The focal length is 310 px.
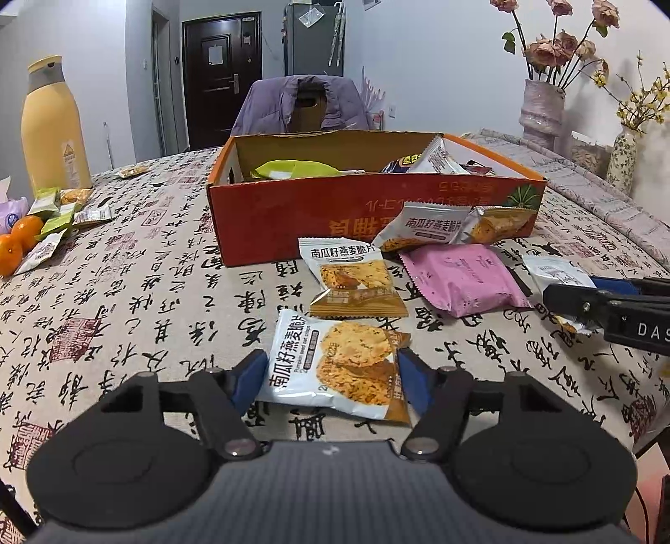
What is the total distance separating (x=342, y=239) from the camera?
246 mm

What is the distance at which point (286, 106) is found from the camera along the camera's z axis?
1110mm

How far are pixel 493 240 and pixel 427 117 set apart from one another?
60.29 inches

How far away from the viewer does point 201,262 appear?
0.254 metres

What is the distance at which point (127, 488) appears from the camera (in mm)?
38

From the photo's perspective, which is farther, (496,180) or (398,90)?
(398,90)

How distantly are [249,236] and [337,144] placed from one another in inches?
10.10

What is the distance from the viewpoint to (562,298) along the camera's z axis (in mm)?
159

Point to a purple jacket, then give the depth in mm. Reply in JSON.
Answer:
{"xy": [269, 106], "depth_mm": 1109}

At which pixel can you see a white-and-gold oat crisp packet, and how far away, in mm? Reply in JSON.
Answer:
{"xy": [335, 364], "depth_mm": 146}

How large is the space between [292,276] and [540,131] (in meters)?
0.834

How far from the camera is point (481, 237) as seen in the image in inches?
9.36

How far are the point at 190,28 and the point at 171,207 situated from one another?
480.4 centimetres

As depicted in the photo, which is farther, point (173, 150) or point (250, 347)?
point (173, 150)

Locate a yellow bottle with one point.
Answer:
(50,130)

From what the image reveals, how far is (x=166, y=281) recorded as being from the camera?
231 millimetres

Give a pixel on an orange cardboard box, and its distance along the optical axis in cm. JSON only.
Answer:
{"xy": [293, 209], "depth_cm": 22.7}

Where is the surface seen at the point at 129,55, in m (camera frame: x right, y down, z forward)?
(-1.744, -1.927, 1.734)

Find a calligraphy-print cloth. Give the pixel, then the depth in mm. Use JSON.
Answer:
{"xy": [126, 293], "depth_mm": 216}

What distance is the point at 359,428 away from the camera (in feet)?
0.445

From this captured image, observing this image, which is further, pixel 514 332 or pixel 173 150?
pixel 173 150

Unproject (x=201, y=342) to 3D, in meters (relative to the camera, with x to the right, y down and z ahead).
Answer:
(-0.081, 0.039, 0.179)

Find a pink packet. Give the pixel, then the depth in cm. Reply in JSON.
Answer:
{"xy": [461, 276], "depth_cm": 20.2}
